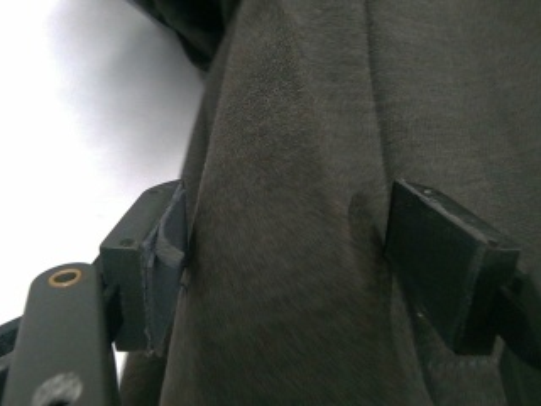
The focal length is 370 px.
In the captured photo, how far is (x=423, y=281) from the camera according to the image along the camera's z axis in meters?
0.086

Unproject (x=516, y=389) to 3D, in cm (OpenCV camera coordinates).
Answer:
(4.3, 3.3, 6.6)

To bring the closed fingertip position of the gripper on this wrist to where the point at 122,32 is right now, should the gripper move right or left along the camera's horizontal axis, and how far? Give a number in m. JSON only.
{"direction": "left", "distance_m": 0.094}

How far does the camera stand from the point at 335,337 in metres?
0.084

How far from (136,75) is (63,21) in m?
0.057

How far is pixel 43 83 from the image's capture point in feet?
0.596

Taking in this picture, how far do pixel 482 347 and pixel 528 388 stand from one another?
14mm

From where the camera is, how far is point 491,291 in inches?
2.94

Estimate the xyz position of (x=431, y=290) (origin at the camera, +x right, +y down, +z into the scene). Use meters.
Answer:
(0.036, 0.019, 0.084)

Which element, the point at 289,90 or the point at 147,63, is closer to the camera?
the point at 289,90

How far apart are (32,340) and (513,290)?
0.283 feet

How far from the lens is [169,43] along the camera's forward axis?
22.6 centimetres

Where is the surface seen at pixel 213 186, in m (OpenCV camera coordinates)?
(-0.018, -0.005, 0.114)

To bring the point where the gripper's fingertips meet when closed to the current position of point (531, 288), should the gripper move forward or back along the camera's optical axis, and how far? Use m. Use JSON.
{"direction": "back", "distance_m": 0.047}

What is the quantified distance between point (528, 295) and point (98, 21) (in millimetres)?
247

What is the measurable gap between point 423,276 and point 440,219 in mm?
14

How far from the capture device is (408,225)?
3.56 inches

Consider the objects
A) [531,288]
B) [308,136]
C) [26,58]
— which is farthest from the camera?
[26,58]

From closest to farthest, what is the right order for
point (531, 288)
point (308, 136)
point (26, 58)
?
1. point (531, 288)
2. point (308, 136)
3. point (26, 58)

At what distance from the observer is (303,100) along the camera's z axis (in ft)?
0.367

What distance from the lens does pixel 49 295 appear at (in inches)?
2.45

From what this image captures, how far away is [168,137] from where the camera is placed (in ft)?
0.621

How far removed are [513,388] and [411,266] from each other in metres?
0.030

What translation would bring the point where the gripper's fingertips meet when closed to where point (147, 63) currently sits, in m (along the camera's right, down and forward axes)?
(-0.076, -0.089, 0.099)

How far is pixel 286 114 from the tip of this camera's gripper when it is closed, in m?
0.034

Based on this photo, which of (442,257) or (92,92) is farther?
(92,92)

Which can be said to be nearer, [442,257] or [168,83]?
[442,257]
